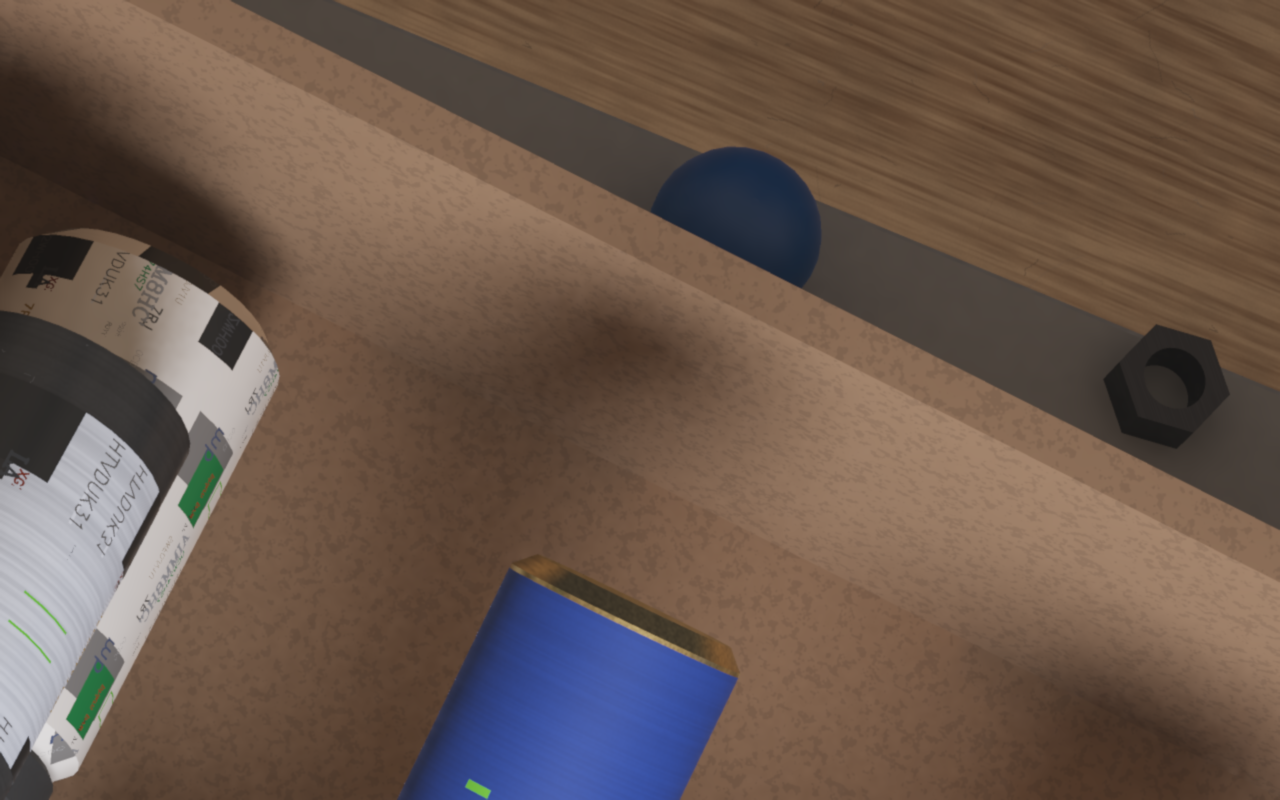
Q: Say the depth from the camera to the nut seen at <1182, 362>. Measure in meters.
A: approximately 1.093 m
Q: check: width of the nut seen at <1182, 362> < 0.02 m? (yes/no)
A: no
